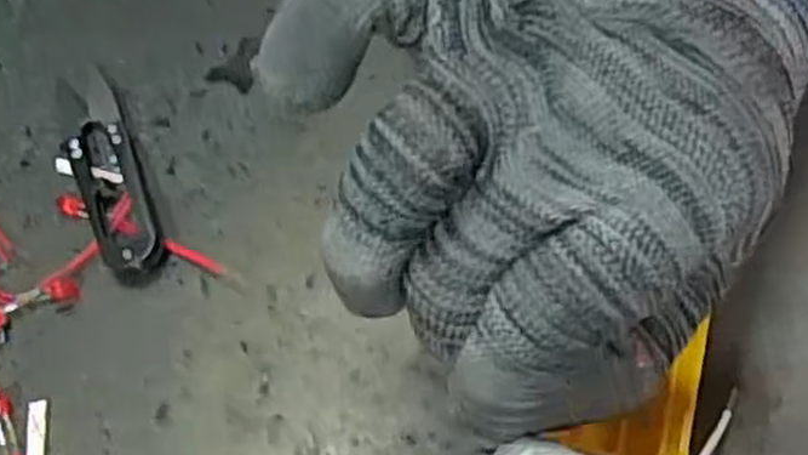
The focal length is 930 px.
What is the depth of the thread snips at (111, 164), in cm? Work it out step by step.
Edge pixels: (76, 77), (151, 279)
Real size ~ 7.4 cm
Size in pixels = sqrt((151 - 76)**2 + (279 - 77)**2) = 215 px
Distance from the camera = focal length * real size / size in pixels = 930 * 7.4 / 215 = 32.0 cm
